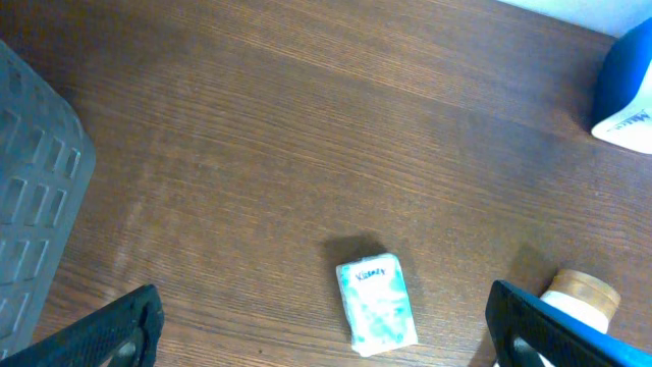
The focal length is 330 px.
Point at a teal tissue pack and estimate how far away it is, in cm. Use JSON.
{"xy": [370, 276], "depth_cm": 27.9}
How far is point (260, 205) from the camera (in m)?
0.308
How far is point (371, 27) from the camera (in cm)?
36.2
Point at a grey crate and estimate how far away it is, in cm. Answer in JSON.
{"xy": [46, 146], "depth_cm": 21.3}
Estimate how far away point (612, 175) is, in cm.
36.1
